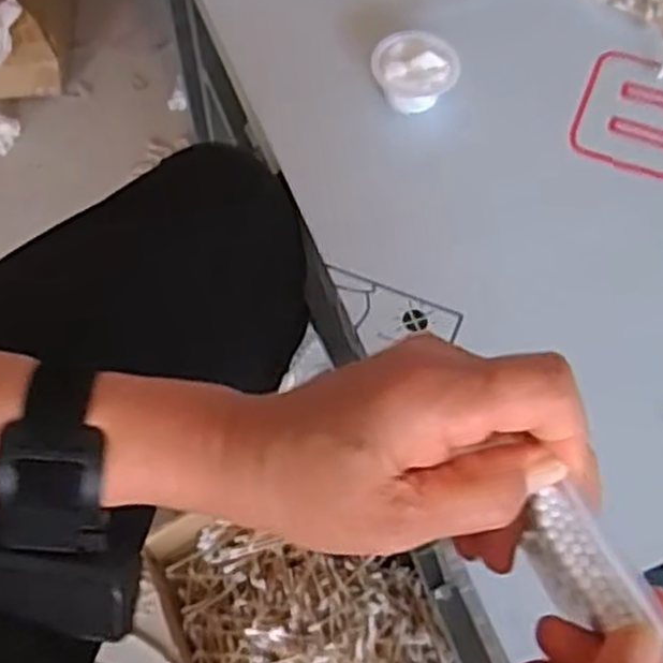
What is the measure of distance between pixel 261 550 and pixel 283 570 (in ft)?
0.096

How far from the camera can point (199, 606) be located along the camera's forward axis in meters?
0.824

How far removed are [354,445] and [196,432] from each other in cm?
5.5

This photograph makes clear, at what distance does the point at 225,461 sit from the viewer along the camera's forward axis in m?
0.275

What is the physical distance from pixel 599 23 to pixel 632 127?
89 mm

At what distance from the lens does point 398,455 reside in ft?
0.844

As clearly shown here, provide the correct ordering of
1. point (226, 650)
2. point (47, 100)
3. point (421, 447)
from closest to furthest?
1. point (421, 447)
2. point (226, 650)
3. point (47, 100)

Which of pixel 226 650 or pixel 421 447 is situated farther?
pixel 226 650

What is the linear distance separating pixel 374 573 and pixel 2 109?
774 millimetres

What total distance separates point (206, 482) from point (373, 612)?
0.577m

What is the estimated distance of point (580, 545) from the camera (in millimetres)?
287

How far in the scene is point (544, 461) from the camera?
10.84 inches

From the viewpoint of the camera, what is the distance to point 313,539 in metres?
0.275

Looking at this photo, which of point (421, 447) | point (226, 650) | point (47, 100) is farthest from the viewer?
point (47, 100)

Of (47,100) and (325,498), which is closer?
(325,498)

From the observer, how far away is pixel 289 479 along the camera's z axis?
269 mm

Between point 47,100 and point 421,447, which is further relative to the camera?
point 47,100

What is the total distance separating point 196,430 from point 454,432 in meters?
0.084

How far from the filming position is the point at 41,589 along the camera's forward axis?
291mm

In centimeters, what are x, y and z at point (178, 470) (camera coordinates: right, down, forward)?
(-5.1, 4.5, 27.6)

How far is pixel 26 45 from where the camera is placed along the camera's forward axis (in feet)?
3.487

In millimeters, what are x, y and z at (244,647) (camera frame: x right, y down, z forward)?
(-82, 286, 782)

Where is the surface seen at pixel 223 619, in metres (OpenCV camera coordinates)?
(-0.103, 0.269, 0.804)
